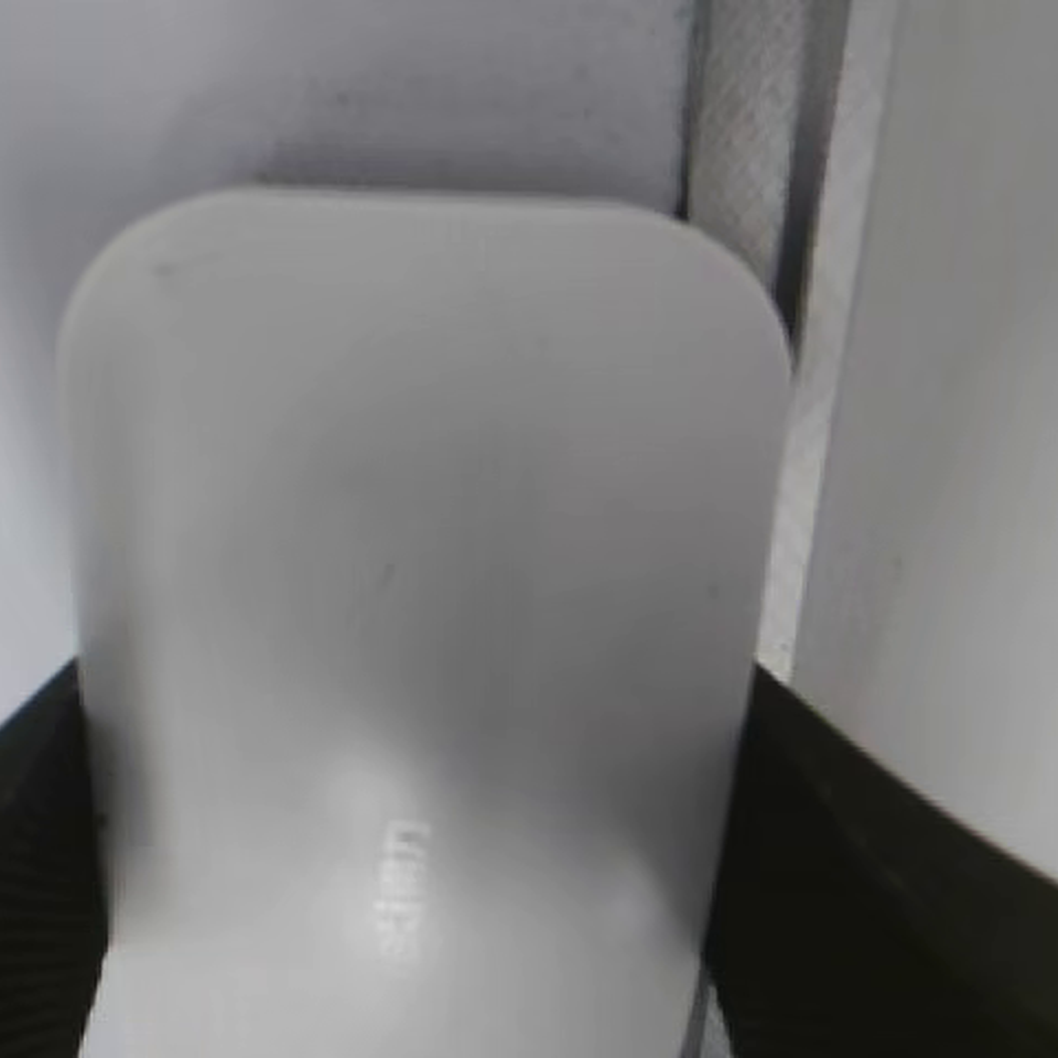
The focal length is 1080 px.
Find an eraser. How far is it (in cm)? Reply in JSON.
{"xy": [430, 554], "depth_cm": 9.2}
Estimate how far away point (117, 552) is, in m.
0.093
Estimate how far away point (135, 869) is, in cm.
10.3
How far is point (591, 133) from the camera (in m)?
0.109
